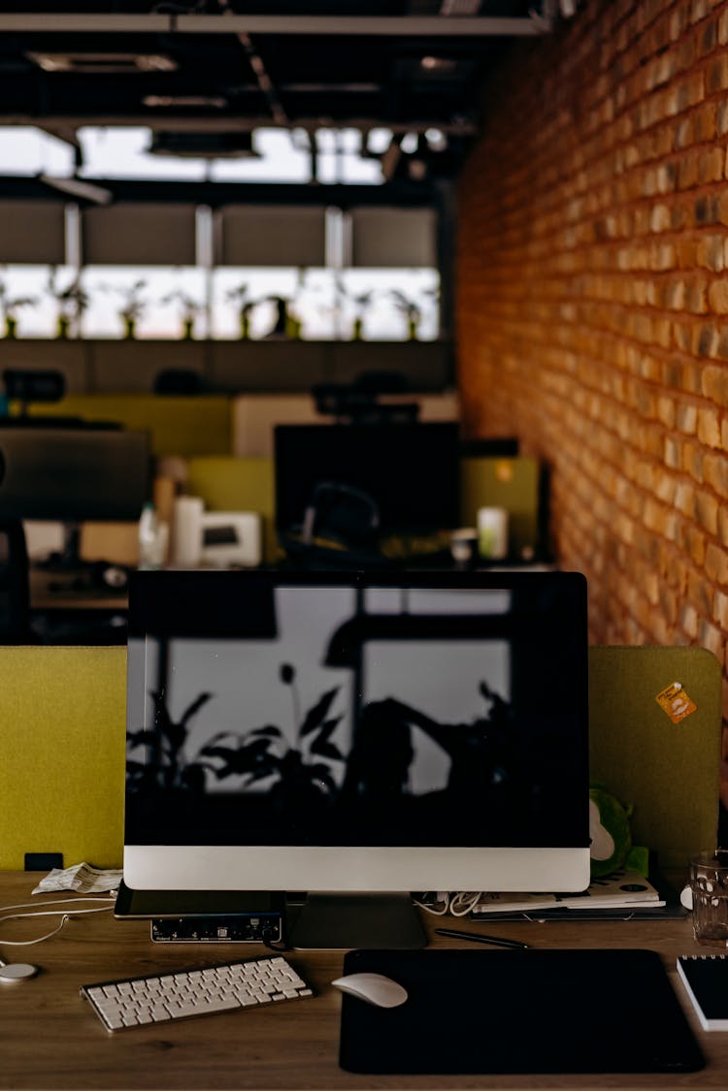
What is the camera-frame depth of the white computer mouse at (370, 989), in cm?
149.2
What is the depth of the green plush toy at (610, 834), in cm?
181.6
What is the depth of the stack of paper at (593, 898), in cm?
174.6
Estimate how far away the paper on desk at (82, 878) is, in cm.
183.2
